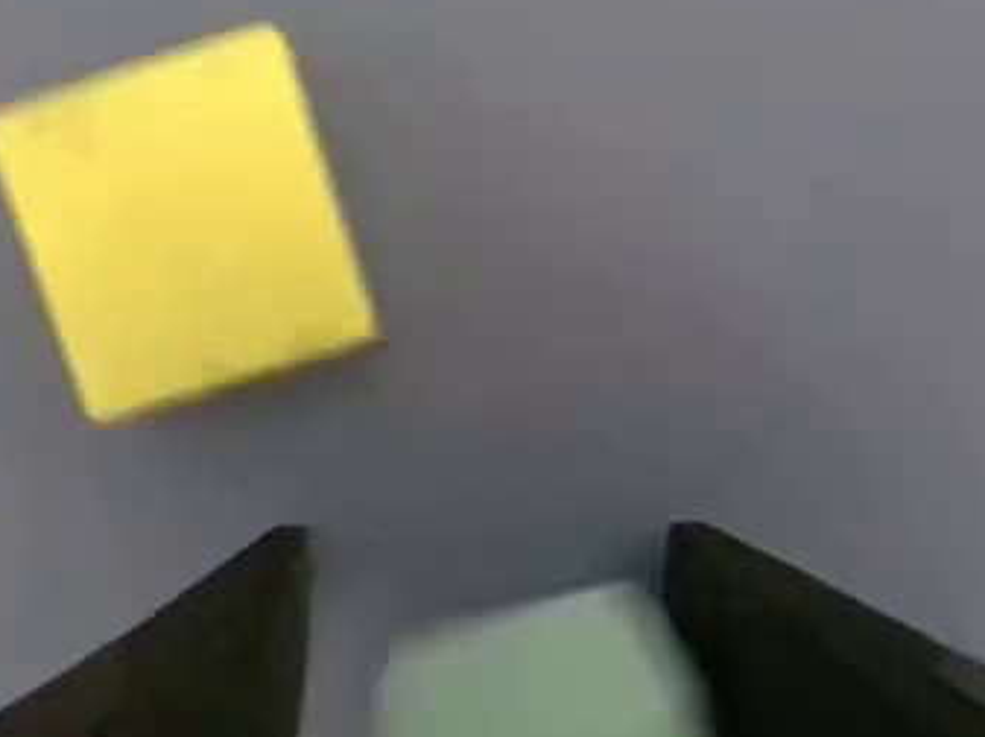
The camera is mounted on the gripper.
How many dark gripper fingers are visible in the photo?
Two dark gripper fingers are visible.

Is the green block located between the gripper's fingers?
Yes, it is.

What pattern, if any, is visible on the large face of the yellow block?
The face is plain yellow, with no distinct pattern.

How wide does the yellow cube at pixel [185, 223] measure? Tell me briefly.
Just about 1.2 inches.

